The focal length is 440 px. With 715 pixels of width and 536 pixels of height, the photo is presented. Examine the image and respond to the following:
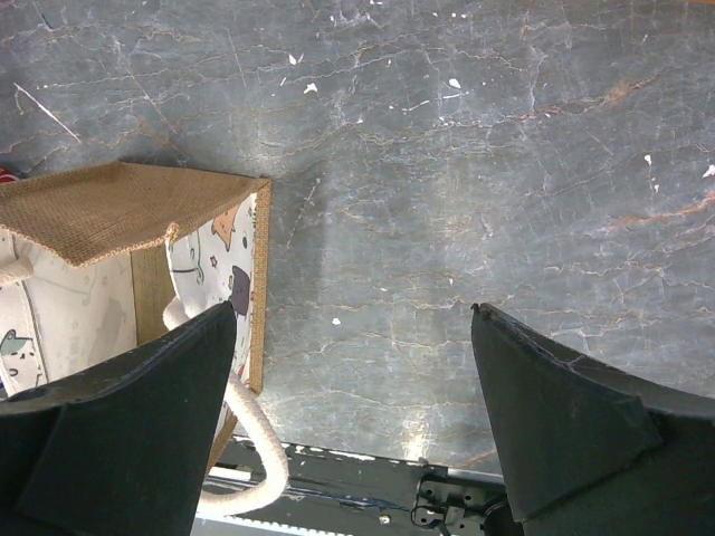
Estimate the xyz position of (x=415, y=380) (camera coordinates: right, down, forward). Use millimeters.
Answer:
(55, 106, 418)

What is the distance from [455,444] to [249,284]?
0.261m

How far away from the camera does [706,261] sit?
354mm

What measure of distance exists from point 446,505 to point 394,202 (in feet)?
1.043

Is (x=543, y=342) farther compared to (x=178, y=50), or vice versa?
(x=178, y=50)

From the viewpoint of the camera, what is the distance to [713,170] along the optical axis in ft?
1.086

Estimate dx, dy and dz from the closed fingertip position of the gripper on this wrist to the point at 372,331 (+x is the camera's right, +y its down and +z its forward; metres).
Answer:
(0.016, 0.040, 0.257)

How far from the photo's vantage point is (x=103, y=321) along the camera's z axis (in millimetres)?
355

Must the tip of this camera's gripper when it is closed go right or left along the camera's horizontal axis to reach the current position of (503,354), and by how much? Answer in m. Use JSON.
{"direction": "right", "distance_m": 0.042}

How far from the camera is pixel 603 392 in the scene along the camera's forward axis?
7.6 centimetres

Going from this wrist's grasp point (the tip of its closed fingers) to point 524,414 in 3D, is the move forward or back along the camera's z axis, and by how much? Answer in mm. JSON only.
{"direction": "back", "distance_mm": 45}

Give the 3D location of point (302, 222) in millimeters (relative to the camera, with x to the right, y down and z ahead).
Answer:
(-48, -40, 379)

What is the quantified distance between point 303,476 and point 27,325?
31.2 cm

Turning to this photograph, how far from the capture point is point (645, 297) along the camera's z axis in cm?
36.9

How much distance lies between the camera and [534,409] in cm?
9.9

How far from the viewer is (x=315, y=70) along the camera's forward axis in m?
0.337

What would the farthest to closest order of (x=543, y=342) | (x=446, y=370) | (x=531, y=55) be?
(x=446, y=370) → (x=531, y=55) → (x=543, y=342)

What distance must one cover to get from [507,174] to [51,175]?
33.2cm

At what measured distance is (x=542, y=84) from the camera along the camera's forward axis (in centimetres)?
32.4

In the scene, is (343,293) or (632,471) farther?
(343,293)

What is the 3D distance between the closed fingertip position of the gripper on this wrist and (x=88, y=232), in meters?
0.205

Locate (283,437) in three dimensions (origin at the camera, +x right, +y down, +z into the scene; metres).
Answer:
(-0.078, 0.177, 0.458)

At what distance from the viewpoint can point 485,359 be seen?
0.135m

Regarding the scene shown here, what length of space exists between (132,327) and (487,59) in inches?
15.32

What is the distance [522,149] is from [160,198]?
0.940 ft

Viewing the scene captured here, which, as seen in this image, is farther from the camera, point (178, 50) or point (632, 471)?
point (178, 50)

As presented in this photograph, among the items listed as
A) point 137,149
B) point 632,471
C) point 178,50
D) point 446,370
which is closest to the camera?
point 632,471
